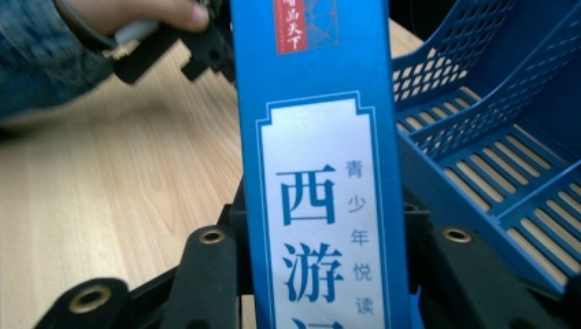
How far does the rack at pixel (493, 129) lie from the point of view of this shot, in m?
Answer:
I'd estimate 0.358 m.
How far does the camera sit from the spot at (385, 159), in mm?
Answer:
I'd estimate 66 mm.
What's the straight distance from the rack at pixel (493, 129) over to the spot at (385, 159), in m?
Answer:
Around 0.372 m, point to point.
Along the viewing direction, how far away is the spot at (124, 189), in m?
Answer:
It's about 0.286 m away.
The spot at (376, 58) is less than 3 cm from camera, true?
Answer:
Nope.
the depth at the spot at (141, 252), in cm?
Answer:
About 25.1 cm from the camera.
